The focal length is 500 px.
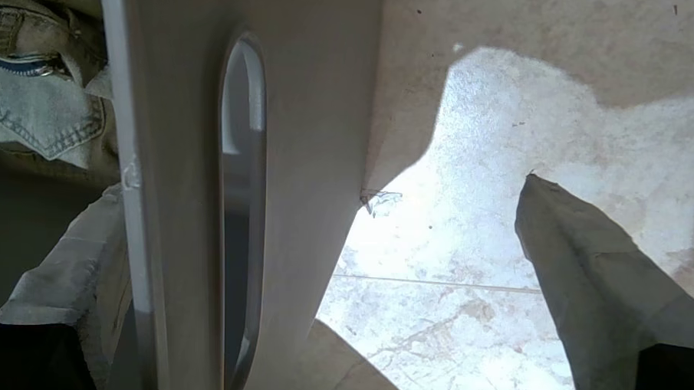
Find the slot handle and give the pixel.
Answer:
(242, 211)

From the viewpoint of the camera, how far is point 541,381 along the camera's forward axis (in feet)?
1.31

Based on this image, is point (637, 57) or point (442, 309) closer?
point (637, 57)

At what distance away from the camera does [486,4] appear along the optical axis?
317 mm

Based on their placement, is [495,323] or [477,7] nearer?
[477,7]

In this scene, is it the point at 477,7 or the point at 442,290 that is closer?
the point at 477,7

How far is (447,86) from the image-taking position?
1.110ft

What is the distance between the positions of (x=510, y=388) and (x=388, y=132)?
233 millimetres

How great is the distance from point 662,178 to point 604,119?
0.176ft

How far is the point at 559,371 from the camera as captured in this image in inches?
15.55

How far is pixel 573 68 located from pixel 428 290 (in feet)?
0.61

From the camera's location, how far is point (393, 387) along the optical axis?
434 mm

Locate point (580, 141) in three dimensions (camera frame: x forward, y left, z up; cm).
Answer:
(33.3, -14.8, 3.4)

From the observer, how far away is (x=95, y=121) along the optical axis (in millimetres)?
343

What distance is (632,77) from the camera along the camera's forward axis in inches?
12.41

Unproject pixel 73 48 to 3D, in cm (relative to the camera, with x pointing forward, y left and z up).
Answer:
(27.2, 15.8, 8.5)

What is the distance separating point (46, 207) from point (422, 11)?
1.049 feet

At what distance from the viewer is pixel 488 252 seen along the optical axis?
14.67 inches
